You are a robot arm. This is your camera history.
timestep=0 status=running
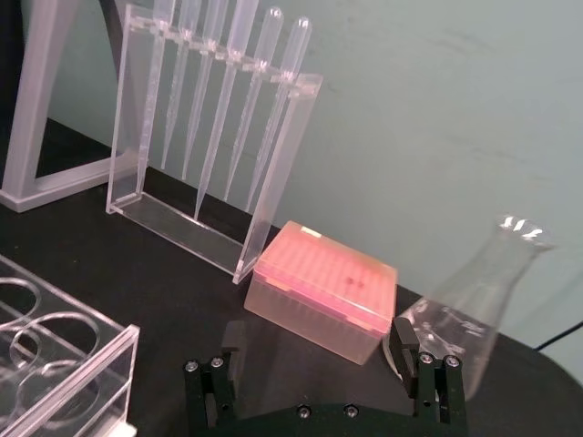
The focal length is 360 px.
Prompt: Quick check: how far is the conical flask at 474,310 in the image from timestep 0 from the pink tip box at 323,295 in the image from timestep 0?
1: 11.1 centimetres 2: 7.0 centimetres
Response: 1: 11.1 centimetres

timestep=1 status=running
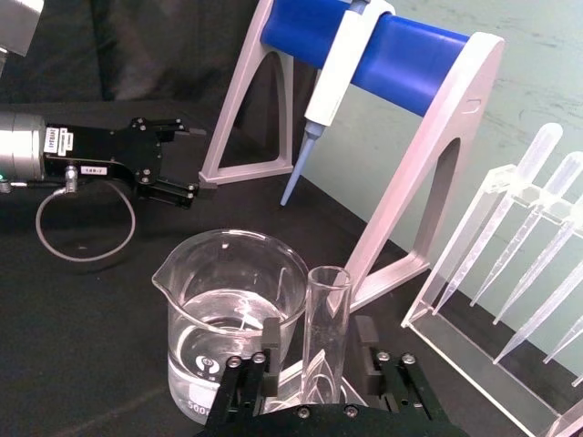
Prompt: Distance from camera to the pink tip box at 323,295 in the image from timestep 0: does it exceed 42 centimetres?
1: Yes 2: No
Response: 2: No

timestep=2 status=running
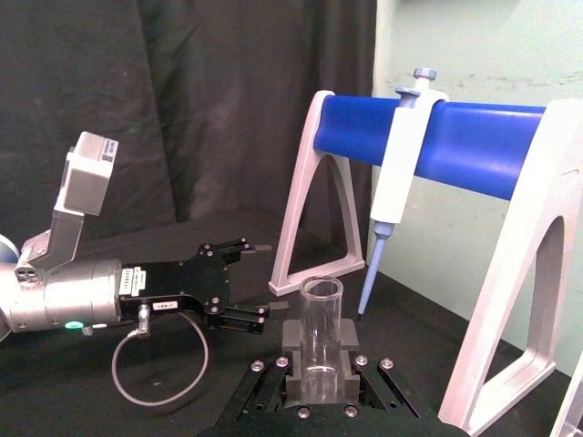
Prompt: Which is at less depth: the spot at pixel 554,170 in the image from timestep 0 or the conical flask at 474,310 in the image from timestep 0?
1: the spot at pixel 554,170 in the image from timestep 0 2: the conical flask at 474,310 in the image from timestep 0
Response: 2: the conical flask at 474,310 in the image from timestep 0

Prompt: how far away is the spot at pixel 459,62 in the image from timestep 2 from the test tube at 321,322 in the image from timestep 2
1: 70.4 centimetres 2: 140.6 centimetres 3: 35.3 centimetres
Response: 1: 70.4 centimetres

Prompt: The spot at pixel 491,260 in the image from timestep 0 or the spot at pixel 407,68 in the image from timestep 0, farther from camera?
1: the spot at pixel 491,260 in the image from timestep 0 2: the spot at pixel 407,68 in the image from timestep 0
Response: 2: the spot at pixel 407,68 in the image from timestep 0

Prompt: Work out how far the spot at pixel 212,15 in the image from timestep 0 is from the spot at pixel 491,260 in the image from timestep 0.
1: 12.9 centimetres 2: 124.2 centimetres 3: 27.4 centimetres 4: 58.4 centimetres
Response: 3: 27.4 centimetres

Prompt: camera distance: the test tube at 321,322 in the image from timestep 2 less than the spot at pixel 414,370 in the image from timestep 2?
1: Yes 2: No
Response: 1: Yes

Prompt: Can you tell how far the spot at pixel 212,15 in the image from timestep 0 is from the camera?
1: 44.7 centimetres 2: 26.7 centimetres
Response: 2: 26.7 centimetres

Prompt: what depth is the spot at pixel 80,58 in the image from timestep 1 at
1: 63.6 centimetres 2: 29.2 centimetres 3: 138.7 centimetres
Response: 1: 63.6 centimetres

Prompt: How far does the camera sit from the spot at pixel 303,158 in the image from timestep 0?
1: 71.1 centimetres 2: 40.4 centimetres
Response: 1: 71.1 centimetres

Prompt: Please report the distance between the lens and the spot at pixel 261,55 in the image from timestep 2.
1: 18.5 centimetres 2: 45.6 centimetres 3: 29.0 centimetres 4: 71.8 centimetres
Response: 4: 71.8 centimetres

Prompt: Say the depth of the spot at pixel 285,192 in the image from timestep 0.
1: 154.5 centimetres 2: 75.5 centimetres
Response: 2: 75.5 centimetres

